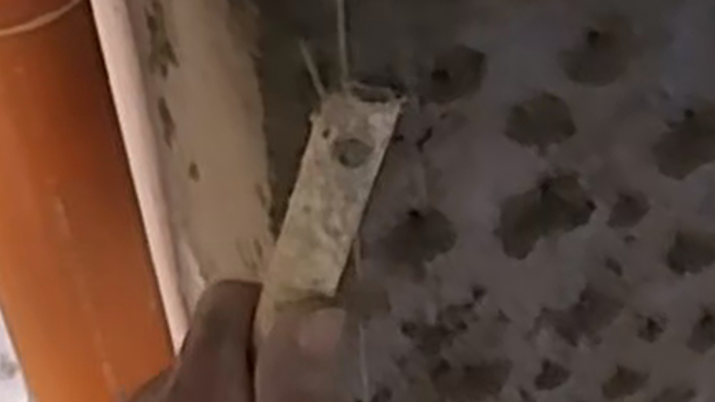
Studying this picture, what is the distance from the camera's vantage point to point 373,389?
50.5cm

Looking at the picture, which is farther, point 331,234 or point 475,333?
point 475,333

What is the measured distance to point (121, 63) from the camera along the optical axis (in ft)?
2.533

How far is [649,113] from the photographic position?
0.464 metres

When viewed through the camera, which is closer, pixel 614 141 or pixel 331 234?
pixel 331 234

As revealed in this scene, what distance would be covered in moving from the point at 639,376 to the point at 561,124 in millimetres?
168

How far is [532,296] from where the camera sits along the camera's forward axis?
1.655 feet

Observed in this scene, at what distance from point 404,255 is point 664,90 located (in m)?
0.118

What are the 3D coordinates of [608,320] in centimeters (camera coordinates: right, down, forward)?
(11.0, 5.2, 53.1)

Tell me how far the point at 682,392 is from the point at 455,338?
150 mm

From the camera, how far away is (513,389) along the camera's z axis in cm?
53.6

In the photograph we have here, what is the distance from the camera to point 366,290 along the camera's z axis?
1.536 feet

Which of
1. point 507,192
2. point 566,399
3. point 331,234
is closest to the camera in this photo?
point 331,234

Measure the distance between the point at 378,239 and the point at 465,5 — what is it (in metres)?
0.098

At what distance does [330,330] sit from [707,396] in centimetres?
30.8

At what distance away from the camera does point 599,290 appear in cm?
51.7

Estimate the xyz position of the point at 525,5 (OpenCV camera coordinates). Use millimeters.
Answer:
(58, -67, 415)

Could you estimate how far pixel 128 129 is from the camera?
799mm

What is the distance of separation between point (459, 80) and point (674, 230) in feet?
0.462

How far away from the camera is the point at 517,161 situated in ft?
1.500

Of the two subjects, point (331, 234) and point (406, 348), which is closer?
point (331, 234)

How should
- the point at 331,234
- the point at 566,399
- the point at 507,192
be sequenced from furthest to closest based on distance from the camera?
1. the point at 566,399
2. the point at 507,192
3. the point at 331,234

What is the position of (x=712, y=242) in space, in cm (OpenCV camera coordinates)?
(15.5, 1.8, 52.5)
